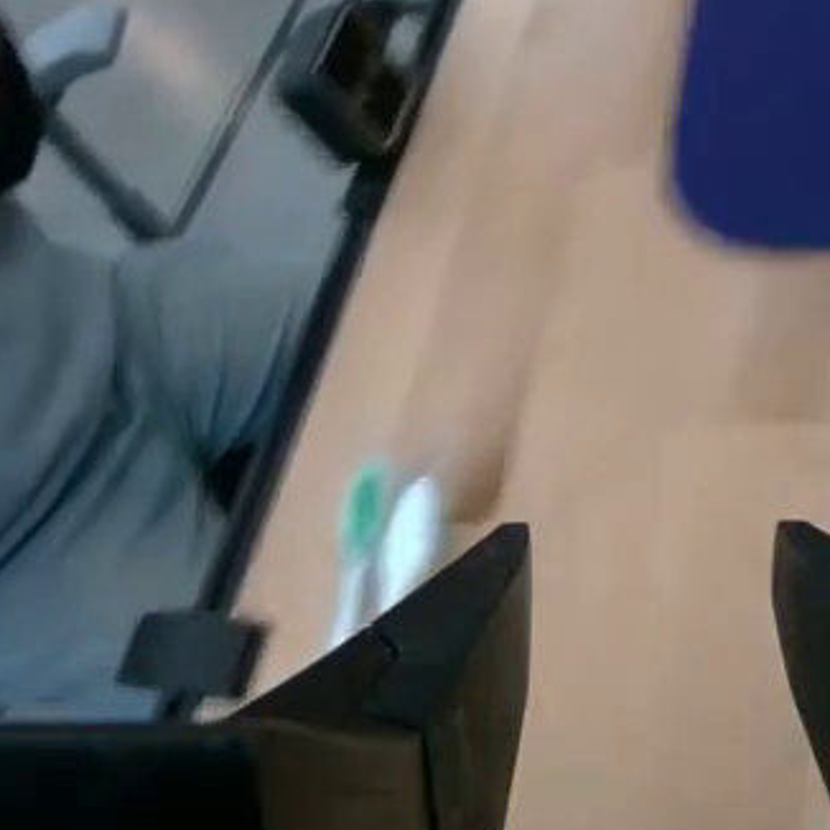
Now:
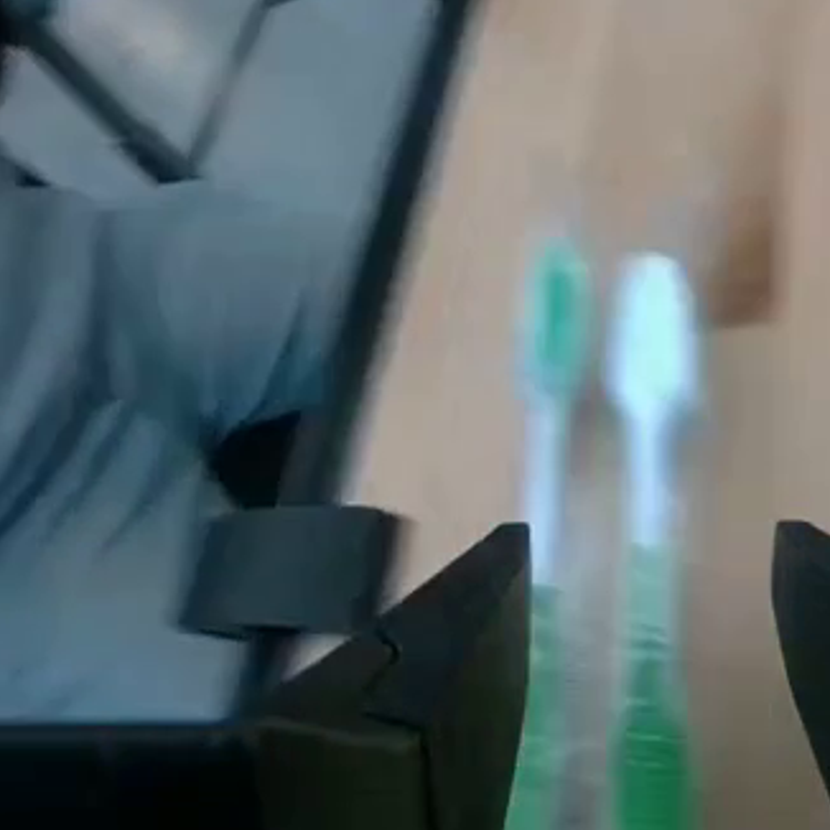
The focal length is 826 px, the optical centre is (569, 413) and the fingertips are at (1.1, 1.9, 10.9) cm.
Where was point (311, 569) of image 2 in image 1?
[209, 654]
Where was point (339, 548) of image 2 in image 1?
[227, 643]
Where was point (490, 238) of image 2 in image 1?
[343, 438]
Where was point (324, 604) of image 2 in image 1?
[216, 681]
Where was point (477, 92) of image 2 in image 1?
[355, 318]
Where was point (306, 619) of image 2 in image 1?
[205, 688]
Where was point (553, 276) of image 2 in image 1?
[367, 481]
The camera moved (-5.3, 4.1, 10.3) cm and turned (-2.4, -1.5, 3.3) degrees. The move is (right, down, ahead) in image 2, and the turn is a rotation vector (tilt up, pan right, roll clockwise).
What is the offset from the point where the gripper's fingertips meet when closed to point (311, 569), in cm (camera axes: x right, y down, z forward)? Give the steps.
Match in image 1: (209, 654)
Lens distortion: small
Without the rotation = (209, 654) rotated by (2.4, 1.5, -3.3) degrees = (252, 634)
Shift in y = 634 − 569 = 65 px
Pixels from centre = 634 − 413 = 221 px
Depth = (focal length × move down − pixels from centre × move ahead) ÷ shift = (826 × 4.1 − 221 × 10.3) ÷ 65 = (3386.6 − 2276.3) ÷ 65 = 1110.3 ÷ 65 = 17.1 cm
Right of the camera = (x − centre x) × depth ÷ focal length = (311 − 569) × 17.1 ÷ 826 = -5.3 cm
Down from the camera = (y − centre y) × depth ÷ focal length = (569 − 413) × 17.1 ÷ 826 = 3.2 cm
From the fingertips = (right, down, depth) − fingertips = (-5.3, 3.2, 17.1) − (1.1, 1.9, 10.9) = (-6.4, 1.3, 6.2) cm
Between the fingers? no
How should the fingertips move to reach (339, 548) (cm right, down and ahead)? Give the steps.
Match in image 1: (227, 643)
Lens distortion: small
Without the rotation = (227, 643) rotated by (2.4, 1.5, -3.3) degrees = (268, 622)
Shift in y = 622 − 548 = 74 px
Pixels from centre = 622 − 413 = 209 px
Depth = (focal length × move down − pixels from centre × move ahead) ÷ shift = (826 × 4.1 − 209 × 10.3) ÷ 74 = (3386.6 − 2152.7) ÷ 74 = 1233.9 ÷ 74 = 16.7 cm
Right of the camera = (x − centre x) × depth ÷ focal length = (339 − 569) × 16.7 ÷ 826 = -4.7 cm
Down from the camera = (y − centre y) × depth ÷ focal length = (548 − 413) × 16.7 ÷ 826 = 2.7 cm
From the fingertips = (right, down, depth) − fingertips = (-4.7, 2.7, 16.7) − (1.1, 1.9, 10.9) = (-5.8, 0.8, 5.8) cm
Between the fingers? no
